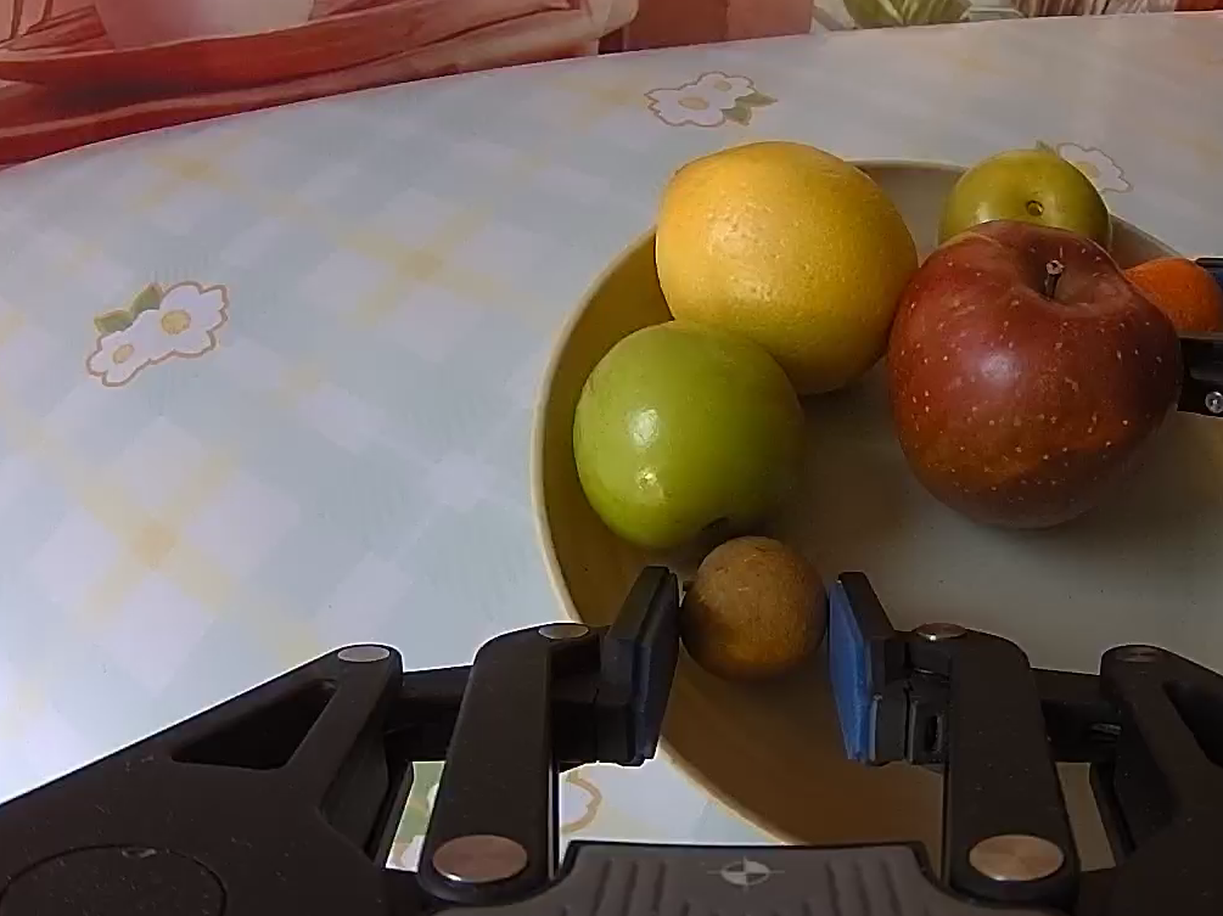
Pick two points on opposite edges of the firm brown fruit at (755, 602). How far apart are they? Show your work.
Real size ≈ 2.6 cm
Edges: (755, 535), (755, 681)
Apparent size = 681 − 535 = 146 px
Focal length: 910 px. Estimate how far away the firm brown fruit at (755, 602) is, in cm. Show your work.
Distance = focal length × real size ÷ apparent size = 910 × 2.6 ÷ 146 = 16.2 cm
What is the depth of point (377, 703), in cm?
8.3
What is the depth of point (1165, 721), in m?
0.078
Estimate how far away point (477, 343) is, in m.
0.229
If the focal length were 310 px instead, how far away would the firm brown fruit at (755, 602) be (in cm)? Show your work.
Distance = focal length × real size ÷ apparent size = 310 × 2.6 ÷ 146 = 5.5 cm
